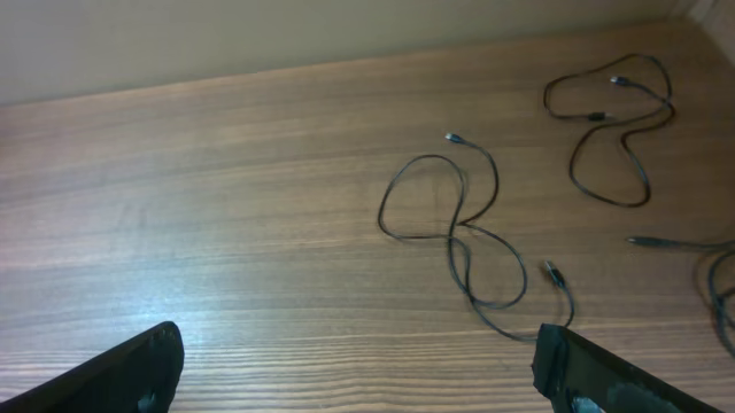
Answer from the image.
Find the depth of the surface at 554,122. Use a full sentence. Relative to the camera, the surface at 554,122 sits at a depth of 565mm.
is the surface at 192,149 more distant from the lens than the surface at 642,219
(Y/N) Y
Let me know the depth of the surface at 308,55. Use a full sentence. The surface at 308,55 lies at roughly 706mm from the camera.
From the camera, how far is the surface at 226,215? Use a full sentence. The surface at 226,215 sits 550mm from the camera.
